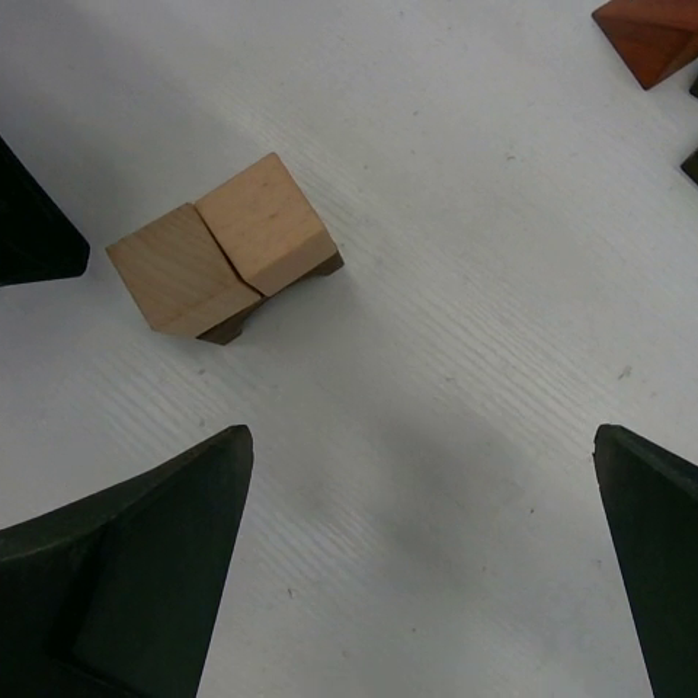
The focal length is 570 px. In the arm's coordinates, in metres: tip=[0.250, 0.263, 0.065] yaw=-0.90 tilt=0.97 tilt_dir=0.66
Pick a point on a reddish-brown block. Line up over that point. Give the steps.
Reddish-brown block: at (658, 35)
Going straight down, the gripper lands at: (423, 420)
Offset right in the image ≈ 0.090 m
Offset up in the image ≈ 0.148 m
Image right, in the arm's axes = (cos(yaw), sin(yaw)) = (cos(-0.90), sin(-0.90)) = (0.622, -0.783)
Image up, in the arm's axes = (-sin(yaw), cos(yaw)) = (0.783, 0.622)
Move = offset right × image right + offset up × image up = 0.090 × (0.622, -0.783) + 0.148 × (0.783, 0.622) = (0.172, 0.022) m
Target = tip + move = (0.250, 0.263) + (0.172, 0.022) = (0.422, 0.285) m
Length of the move = √(0.172² + 0.022²) = 0.173 m
Lined up before the move (within 0.02 m)? 0.173 ≥ 0.02, so no
